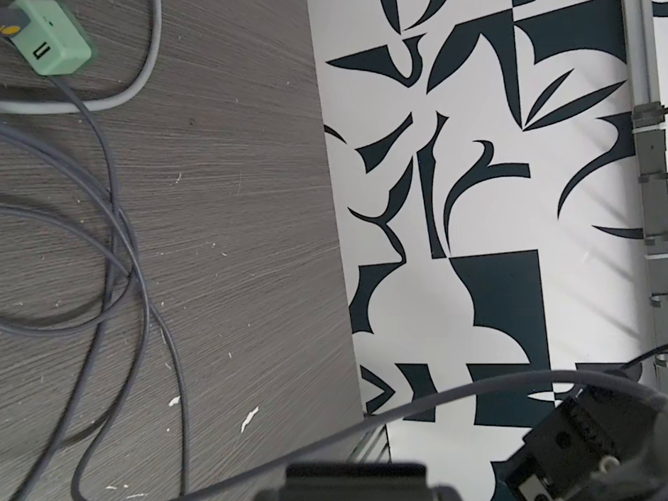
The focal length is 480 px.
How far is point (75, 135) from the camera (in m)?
0.36
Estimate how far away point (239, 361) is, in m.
0.51
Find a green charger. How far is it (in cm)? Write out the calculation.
Location: (52, 42)
Opposite edges: (22, 54), (72, 15)
Size in the image = sqrt((72 - 22)**2 + (54 - 15)**2) = 63 px
Real size ~ 4.2 cm
Depth = focal length * real size / size in the image = 480 * 4.2 / 63 = 32.0 cm
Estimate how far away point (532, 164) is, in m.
0.70
